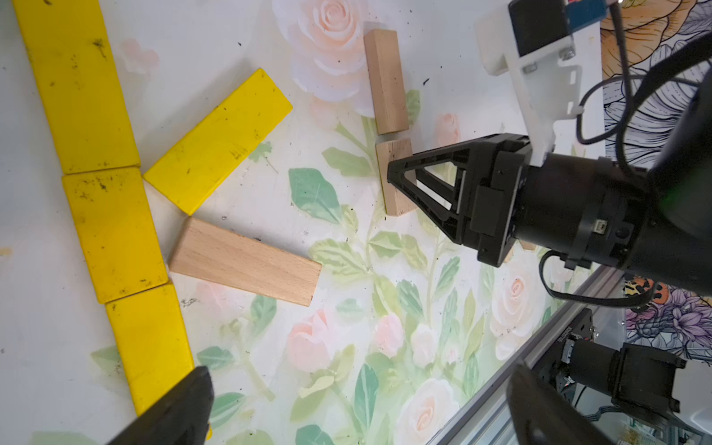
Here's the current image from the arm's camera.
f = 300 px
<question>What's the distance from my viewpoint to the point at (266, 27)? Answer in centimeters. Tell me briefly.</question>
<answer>That's 20.0 cm.</answer>
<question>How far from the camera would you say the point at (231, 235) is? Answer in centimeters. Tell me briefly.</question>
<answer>The camera is 18.2 cm from the point at (231, 235).</answer>
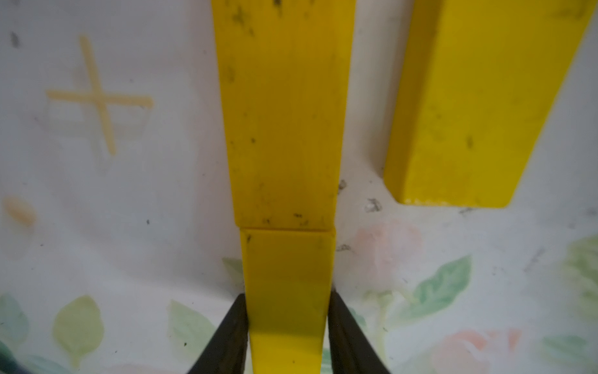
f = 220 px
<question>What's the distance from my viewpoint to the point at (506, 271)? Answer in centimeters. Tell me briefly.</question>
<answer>That's 8.8 cm.</answer>
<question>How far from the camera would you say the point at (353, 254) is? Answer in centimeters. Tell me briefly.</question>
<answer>The camera is 8.6 cm from the point at (353, 254).</answer>
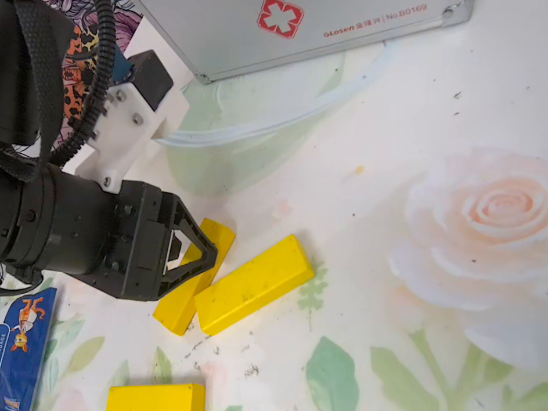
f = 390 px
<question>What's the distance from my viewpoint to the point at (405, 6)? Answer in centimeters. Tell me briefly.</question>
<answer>That's 31.6 cm.</answer>
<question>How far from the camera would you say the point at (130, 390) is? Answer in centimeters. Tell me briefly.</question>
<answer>The camera is 28.9 cm from the point at (130, 390).</answer>
